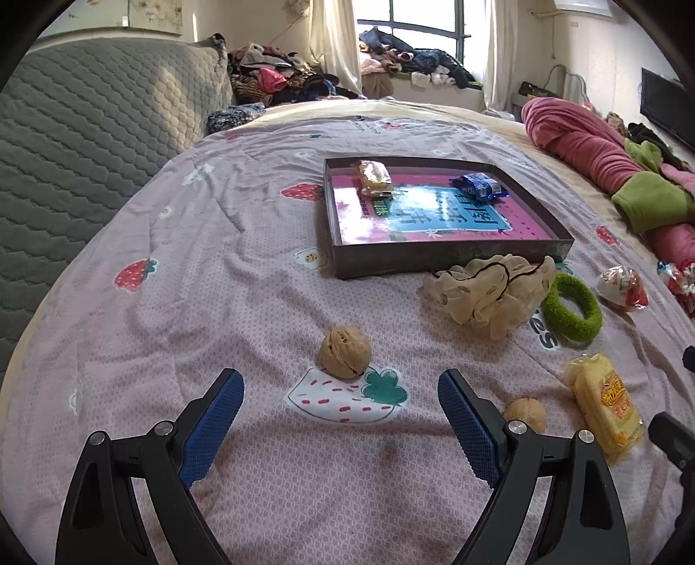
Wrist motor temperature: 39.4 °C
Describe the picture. A gripper is held over a bed with a patterned pink sheet, on which lie walnuts, wrapped snacks, hair ties and a shallow box, with piles of clothes behind.
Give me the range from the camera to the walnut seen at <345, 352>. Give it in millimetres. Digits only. 165
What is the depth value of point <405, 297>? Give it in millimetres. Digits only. 224
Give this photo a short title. Small items on a bed
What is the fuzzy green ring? A hair tie
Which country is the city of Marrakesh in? Marrakesh is in Morocco.
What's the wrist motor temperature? 39.4 °C
